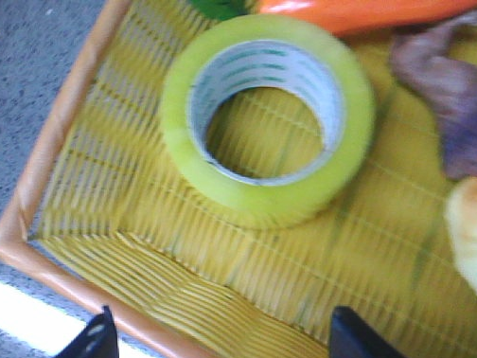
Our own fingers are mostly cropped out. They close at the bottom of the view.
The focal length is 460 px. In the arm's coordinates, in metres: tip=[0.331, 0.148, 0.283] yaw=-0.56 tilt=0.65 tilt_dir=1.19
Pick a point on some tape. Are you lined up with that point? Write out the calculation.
Tape: pixel (268, 117)
Spot straight below the gripper: (252, 345)
Gap right in the image ≈ 0.015 m
Gap up in the image ≈ 0.142 m
Image right, in the arm's axes = (cos(yaw), sin(yaw)) = (cos(-0.56), sin(-0.56)) = (0.847, -0.531)
Image up, in the arm's axes = (-sin(yaw), cos(yaw)) = (0.531, 0.847)
Move = gap right × image right + gap up × image up = 0.015 × (0.847, -0.531) + 0.142 × (0.531, 0.847) = (0.088, 0.112) m
Target = tip + move = (0.331, 0.148) + (0.088, 0.112) = (0.419, 0.260) m
Length of the move = √(0.088² + 0.112²) = 0.142 m
Lined up (within 0.02 m)? 0.142 ≥ 0.02, so no
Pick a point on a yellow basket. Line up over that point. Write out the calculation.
Yellow basket: pixel (149, 284)
Spot straight below the gripper: (252, 345)
Gap right in the image ≈ -0.054 m
Gap up in the image ≈ 0.033 m
Image right, in the arm's axes = (cos(yaw), sin(yaw)) = (cos(-0.56), sin(-0.56)) = (0.847, -0.531)
Image up, in the arm's axes = (-sin(yaw), cos(yaw)) = (0.531, 0.847)
Move = gap right × image right + gap up × image up = -0.054 × (0.847, -0.531) + 0.033 × (0.531, 0.847) = (-0.028, 0.057) m
Target = tip + move = (0.331, 0.148) + (-0.028, 0.057) = (0.303, 0.205) m
Length of the move = √((-0.028)² + 0.057²) = 0.064 m
Lined up before moving (within 0.02 m)? 0.064 ≥ 0.02, so no
